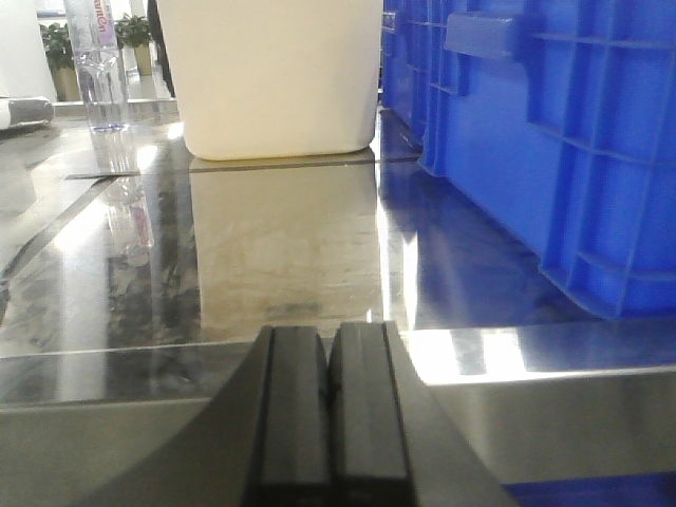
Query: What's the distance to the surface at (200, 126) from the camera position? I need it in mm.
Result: 566
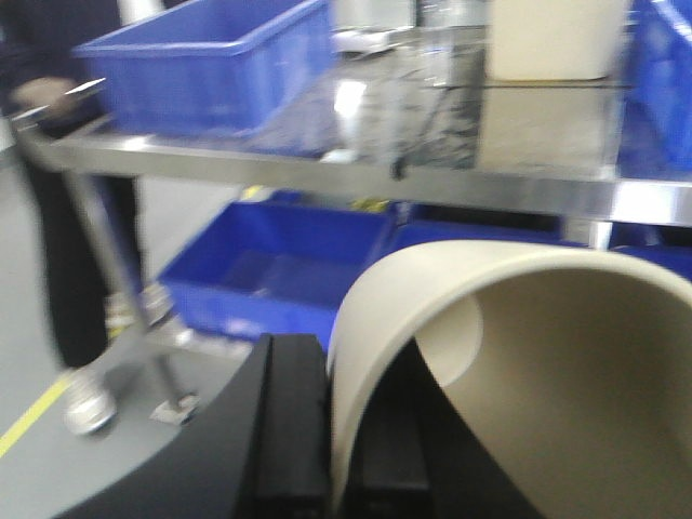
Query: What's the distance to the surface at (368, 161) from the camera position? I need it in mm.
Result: 788
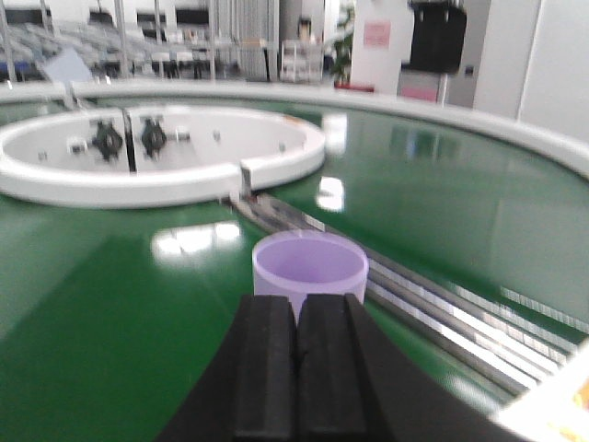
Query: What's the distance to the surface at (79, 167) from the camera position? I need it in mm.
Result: 1025
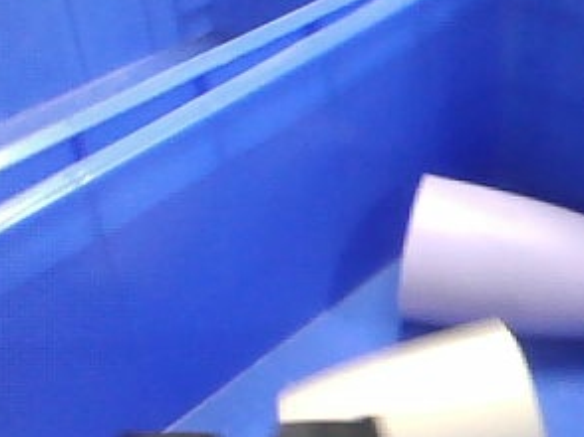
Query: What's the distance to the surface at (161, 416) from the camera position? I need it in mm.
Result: 470
